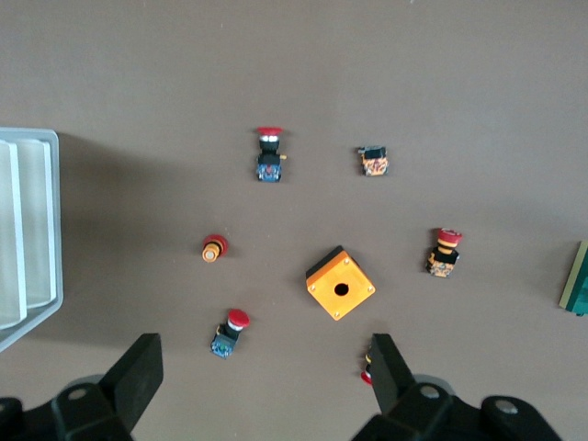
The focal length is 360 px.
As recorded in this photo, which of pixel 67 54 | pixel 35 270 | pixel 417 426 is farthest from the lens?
pixel 35 270

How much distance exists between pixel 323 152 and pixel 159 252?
1.006 feet

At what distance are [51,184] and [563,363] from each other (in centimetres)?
92.2

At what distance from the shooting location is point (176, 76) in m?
0.513

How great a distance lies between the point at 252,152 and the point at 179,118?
0.117 m

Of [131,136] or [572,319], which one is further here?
[572,319]

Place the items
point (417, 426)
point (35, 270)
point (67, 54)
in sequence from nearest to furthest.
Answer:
point (417, 426)
point (67, 54)
point (35, 270)

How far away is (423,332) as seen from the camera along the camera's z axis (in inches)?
24.60

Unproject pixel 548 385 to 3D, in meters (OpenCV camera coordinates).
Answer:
(0.470, 0.300, 0.660)

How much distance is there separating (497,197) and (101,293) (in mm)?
669

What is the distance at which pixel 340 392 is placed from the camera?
2.130 ft

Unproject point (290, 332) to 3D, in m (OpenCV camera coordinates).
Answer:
(-0.010, 0.186, 0.616)

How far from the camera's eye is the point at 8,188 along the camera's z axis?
0.457m

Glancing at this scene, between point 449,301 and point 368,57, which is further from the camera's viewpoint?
point 449,301

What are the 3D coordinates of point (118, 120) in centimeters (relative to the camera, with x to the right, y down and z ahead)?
(-26.3, -15.4, 52.4)

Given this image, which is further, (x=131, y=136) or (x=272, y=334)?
(x=272, y=334)

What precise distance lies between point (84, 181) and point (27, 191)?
0.073 metres

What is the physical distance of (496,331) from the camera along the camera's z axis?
0.630 metres

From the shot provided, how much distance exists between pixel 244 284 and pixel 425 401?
1.668ft

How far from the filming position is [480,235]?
58.6 centimetres

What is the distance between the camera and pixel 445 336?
62.9 centimetres

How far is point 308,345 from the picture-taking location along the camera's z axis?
624 millimetres

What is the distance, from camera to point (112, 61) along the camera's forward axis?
50.5 centimetres
